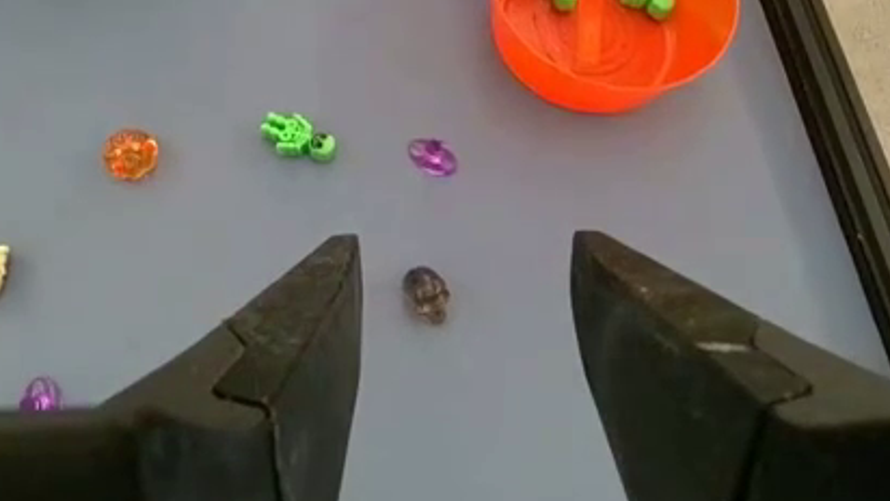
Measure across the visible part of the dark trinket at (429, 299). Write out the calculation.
Actual size ~ 2.6 cm
Opposite edges: (418, 266), (438, 325)
Size in the image = sqrt((438 - 418)**2 + (325 - 266)**2) = 62 px
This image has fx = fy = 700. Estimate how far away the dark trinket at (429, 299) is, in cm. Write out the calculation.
Depth = focal length * actual size / size in the image = 700 * 2.6 / 62 = 29.4 cm
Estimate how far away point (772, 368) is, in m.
0.064
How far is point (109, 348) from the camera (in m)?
0.287
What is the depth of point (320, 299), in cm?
8.2
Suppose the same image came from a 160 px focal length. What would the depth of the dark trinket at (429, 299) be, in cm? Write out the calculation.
Depth = focal length * actual size / size in the image = 160 * 2.6 / 62 = 6.7 cm
